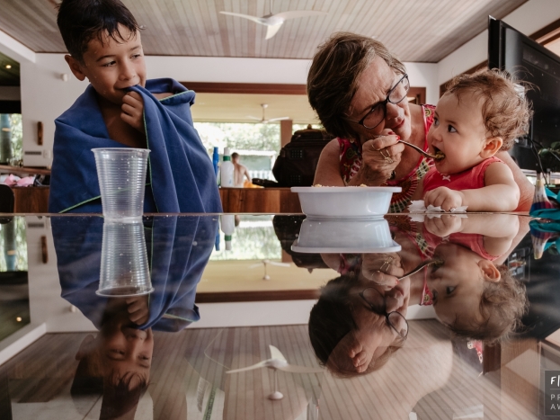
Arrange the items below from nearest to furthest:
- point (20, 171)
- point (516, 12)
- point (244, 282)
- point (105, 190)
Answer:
point (244, 282) → point (105, 190) → point (516, 12) → point (20, 171)

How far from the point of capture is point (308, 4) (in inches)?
184

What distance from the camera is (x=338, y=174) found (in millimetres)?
1516

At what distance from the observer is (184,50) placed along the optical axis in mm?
6232

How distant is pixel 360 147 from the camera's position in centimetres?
142

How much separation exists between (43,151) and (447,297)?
7019 millimetres

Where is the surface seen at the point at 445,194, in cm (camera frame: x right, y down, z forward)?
(37, -3, 98)

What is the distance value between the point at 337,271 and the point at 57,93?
6.94 m

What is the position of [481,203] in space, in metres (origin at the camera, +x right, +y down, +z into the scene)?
(0.48, -0.01, 1.05)

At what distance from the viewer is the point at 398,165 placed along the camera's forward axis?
1.39m

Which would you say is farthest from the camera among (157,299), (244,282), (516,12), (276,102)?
(276,102)

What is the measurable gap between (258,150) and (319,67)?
33.9ft

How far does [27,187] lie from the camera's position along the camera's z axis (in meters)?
1.93

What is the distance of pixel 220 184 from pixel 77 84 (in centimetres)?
480

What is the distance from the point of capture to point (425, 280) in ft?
0.83

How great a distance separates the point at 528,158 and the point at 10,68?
24.1 feet

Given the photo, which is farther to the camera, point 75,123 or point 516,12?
point 516,12

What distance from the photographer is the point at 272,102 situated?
8076mm

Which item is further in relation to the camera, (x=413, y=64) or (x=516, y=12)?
(x=413, y=64)

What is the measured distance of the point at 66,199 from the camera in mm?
1122

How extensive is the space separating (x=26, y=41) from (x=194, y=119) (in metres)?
4.49

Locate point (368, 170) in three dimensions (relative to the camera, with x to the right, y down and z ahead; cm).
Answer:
(23, -10, 117)

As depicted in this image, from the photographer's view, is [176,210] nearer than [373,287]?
No
